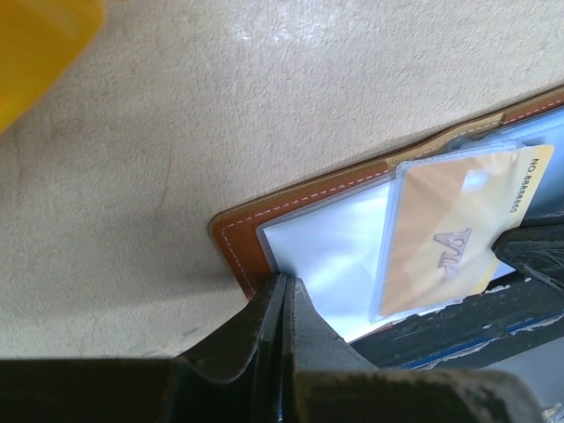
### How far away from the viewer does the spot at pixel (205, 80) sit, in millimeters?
~93 mm

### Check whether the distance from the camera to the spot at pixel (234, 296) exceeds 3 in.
Yes

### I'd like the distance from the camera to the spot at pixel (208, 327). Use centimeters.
~16 cm

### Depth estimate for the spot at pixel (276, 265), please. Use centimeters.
~14 cm

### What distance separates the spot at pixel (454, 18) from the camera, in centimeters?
~10 cm

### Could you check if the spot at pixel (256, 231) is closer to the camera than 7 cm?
No

